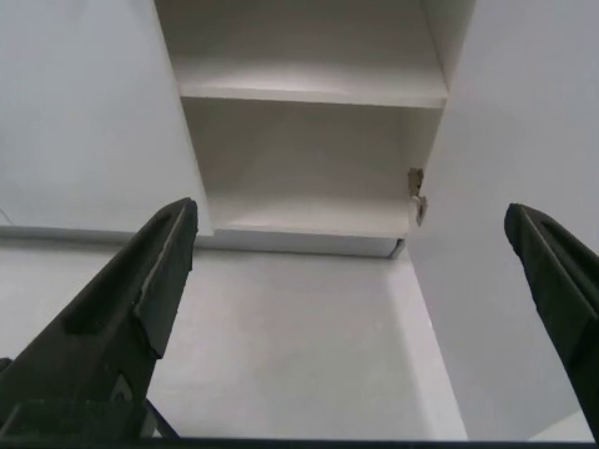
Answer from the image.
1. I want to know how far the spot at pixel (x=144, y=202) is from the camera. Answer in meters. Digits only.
0.757
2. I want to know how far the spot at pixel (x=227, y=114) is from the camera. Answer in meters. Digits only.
0.984
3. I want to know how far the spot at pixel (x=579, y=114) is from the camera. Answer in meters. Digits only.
0.310
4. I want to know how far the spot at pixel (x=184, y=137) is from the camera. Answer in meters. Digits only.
0.619
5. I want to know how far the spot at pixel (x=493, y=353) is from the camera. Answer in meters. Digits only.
0.474
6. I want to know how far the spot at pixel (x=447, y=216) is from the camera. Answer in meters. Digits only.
0.582
